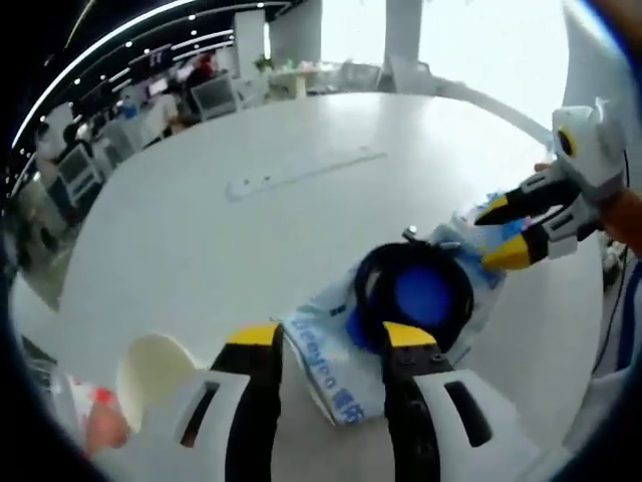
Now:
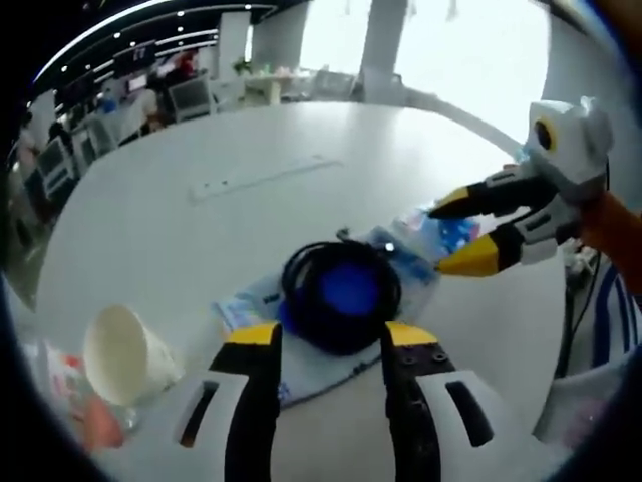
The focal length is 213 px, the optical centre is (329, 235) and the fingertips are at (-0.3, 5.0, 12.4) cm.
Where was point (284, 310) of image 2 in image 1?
[351, 322]
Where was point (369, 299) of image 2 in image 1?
[443, 305]
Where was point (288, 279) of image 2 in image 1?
[359, 288]
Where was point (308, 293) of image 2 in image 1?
[377, 301]
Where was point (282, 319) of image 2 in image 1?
[349, 331]
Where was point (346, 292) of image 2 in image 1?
[419, 298]
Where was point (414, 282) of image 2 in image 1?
[482, 284]
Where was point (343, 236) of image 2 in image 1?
[410, 236]
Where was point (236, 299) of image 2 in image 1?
[299, 313]
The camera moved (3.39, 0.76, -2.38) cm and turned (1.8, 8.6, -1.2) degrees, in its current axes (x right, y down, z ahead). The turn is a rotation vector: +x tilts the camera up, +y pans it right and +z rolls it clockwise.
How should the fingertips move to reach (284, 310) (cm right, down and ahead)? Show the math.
Same point in image 1: (351, 322)
Lens distortion: too large to triangulate
Depth by eye ≈ 17.9 cm
Right of the camera ≈ -4.0 cm
Down from the camera ≈ 6.7 cm
From the fingertips = (right, down, depth) − fingertips = (-4.0, 6.7, 17.9) − (-0.3, 5.0, 12.4) = (-3.7, 1.7, 5.5) cm
Is that point where the fingertips would close? no
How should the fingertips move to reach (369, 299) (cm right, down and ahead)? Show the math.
Same point in image 1: (443, 305)
Lens distortion: too large to triangulate
Depth by eye ≈ 19.6 cm
Right of the camera ≈ 3.9 cm
Down from the camera ≈ 6.1 cm
From the fingertips = (right, down, depth) − fingertips = (3.9, 6.1, 19.6) − (-0.3, 5.0, 12.4) = (4.2, 1.1, 7.2) cm
Is that point where the fingertips would close? no
